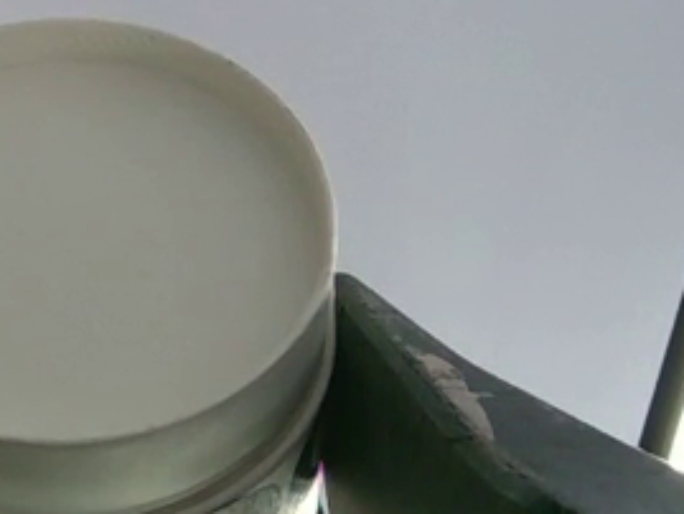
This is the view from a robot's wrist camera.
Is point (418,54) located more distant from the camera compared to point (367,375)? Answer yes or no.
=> yes
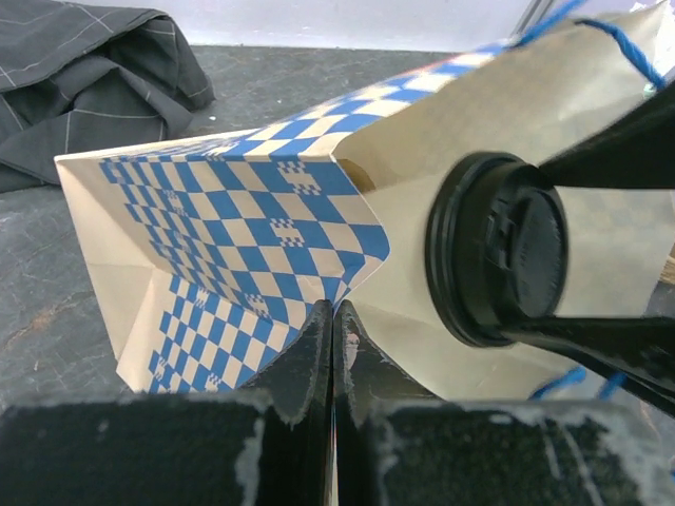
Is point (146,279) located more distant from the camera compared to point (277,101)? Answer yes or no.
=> no
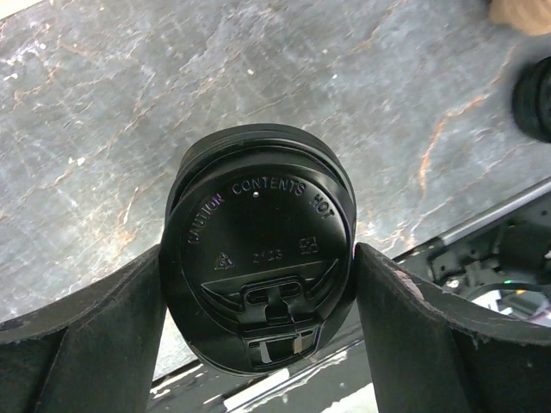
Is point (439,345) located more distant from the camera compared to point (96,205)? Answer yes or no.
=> no
